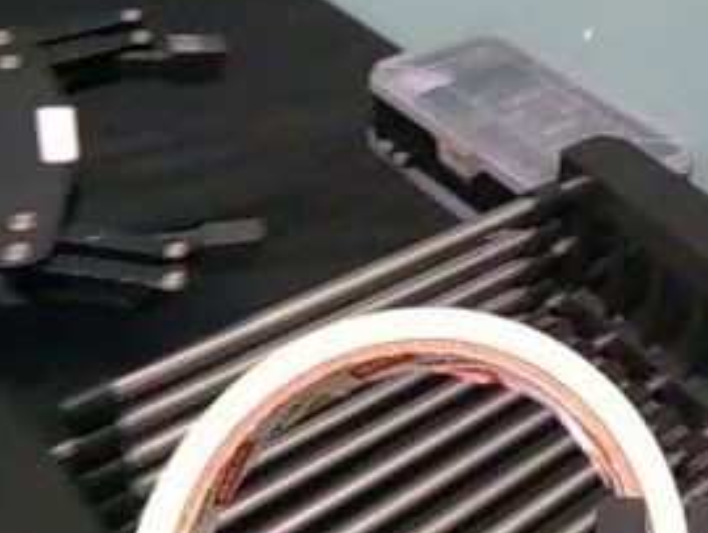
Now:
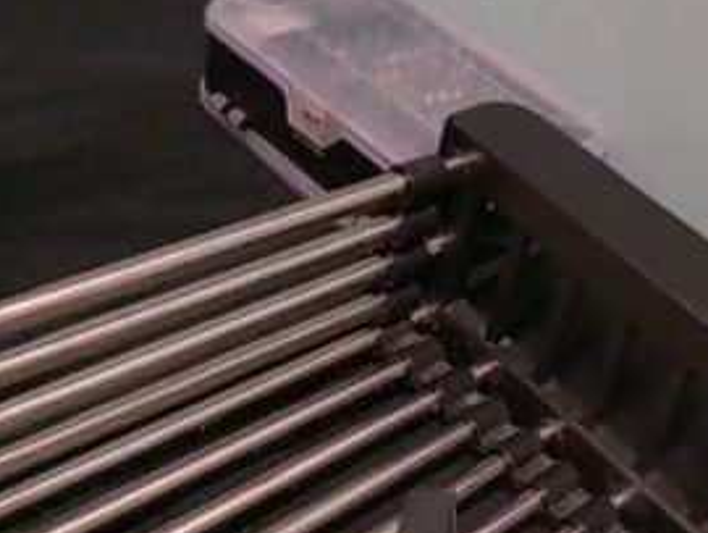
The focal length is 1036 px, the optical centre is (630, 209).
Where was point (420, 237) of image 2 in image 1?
[547, 243]
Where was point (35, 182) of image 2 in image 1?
[260, 221]
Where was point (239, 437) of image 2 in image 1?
[430, 397]
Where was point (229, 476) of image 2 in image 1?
[425, 426]
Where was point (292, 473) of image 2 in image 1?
[469, 421]
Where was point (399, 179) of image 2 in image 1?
[530, 201]
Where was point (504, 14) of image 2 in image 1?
[604, 56]
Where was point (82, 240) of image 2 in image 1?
[300, 262]
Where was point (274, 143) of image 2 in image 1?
[430, 176]
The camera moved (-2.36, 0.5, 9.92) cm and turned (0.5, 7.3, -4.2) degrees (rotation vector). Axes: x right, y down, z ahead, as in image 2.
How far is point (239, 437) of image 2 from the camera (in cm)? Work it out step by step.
Match in image 1: (430, 397)
Lens distortion: small
Without the rotation = (430, 397) rotated by (-0.5, -7.3, 4.2) degrees = (274, 392)
Shift in y = 392 - 437 = -45 px
Pixels from centre = 392 - 209 = 183 px
Depth = (focal length · move down - pixels from centre · move ahead) / shift = (1036 · 0.5 - 183 · 9.92) / (-45) = (518 - 1815.36) / (-45) = -1297.36 / (-45) = 28.8 cm
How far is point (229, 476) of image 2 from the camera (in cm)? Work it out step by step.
Match in image 1: (425, 426)
Lens distortion: small
Without the rotation = (425, 426) rotated by (-0.5, -7.3, 4.2) degrees = (267, 422)
Shift in y = 422 - 476 = -54 px
Pixels from centre = 422 - 209 = 213 px
Depth = (focal length · move down - pixels from centre · move ahead) / shift = (1036 · 0.5 - 213 · 9.92) / (-54) = (518 - 2112.96) / (-54) = -1594.96 / (-54) = 29.5 cm
